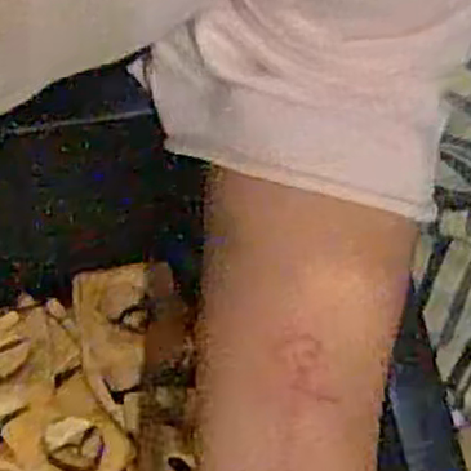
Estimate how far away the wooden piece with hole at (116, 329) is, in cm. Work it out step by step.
Opposite edges: (130, 264), (130, 389)
Real span ~ 7.3 cm
Apparent span = 389 - 264 = 125 px
Focal length ~ 940 px
Distance = focal length * real span / apparent span = 940 * 7.3 / 125 = 54.9 cm
